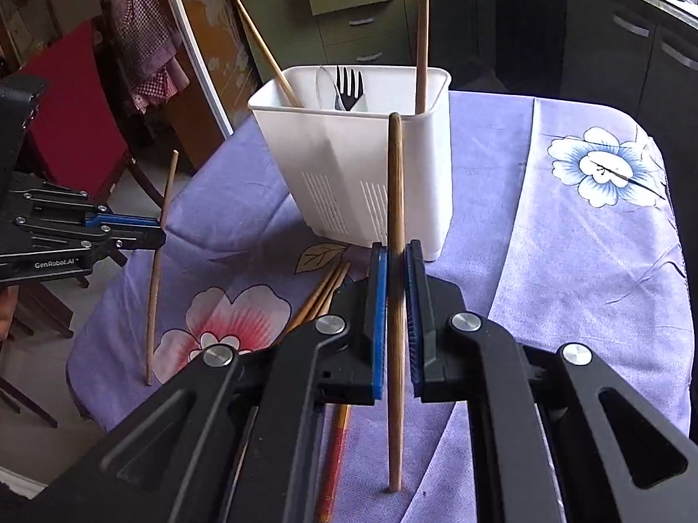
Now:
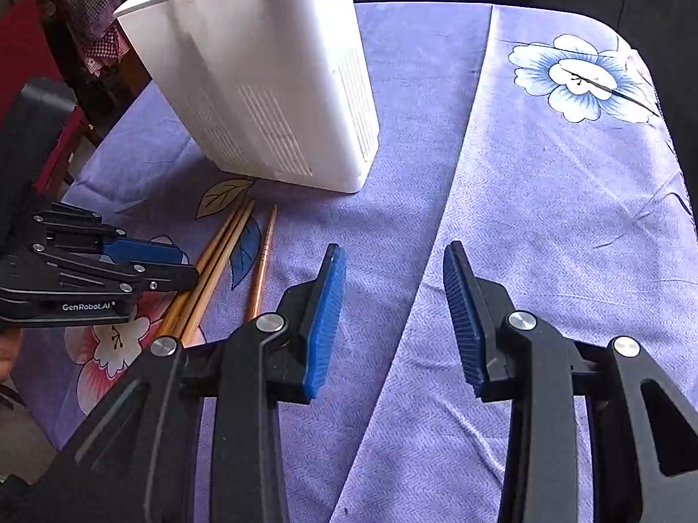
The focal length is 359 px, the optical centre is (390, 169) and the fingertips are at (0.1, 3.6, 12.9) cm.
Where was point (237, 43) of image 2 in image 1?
[366, 154]
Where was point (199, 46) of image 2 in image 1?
[335, 150]
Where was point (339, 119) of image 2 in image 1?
[436, 212]
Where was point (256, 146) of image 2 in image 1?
[361, 222]
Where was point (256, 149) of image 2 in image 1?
[359, 225]
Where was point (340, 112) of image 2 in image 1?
[436, 206]
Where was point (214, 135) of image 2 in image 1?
[323, 210]
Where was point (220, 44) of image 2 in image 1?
[354, 153]
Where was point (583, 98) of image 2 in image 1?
[605, 187]
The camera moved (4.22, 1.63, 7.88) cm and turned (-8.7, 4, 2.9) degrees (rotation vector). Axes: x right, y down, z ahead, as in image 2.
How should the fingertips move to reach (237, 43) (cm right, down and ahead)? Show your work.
In image 1: (366, 154)
Lens distortion: too large to triangulate
Estimated depth ≈ 15.0 cm
Right of the camera ≈ -7.2 cm
Down from the camera ≈ -5.9 cm
Offset = (right, down, depth) − fingertips = (-7.2, -5.9, 15.0) − (0.1, 3.6, 12.9) = (-7.3, -9.5, 2.1) cm
If I closed now, would that point be between the fingertips? no
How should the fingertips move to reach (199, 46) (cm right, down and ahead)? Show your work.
In image 1: (335, 150)
Lens distortion: too large to triangulate
Estimated depth ≈ 15.7 cm
Right of the camera ≈ -9.8 cm
Down from the camera ≈ -6.3 cm
Offset = (right, down, depth) − fingertips = (-9.8, -6.3, 15.7) − (0.1, 3.6, 12.9) = (-9.9, -9.9, 2.8) cm
If I closed now, would that point be between the fingertips? no
